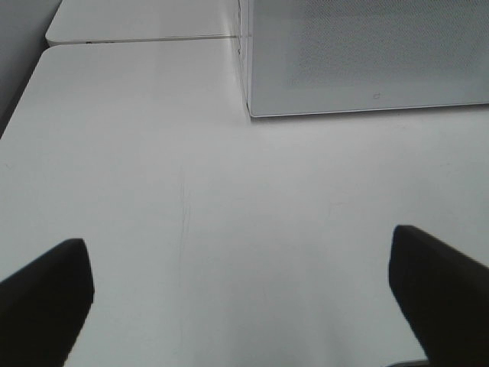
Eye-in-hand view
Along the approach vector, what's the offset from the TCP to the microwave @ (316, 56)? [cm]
That'd be 37.3cm.
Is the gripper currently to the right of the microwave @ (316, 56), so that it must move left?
no
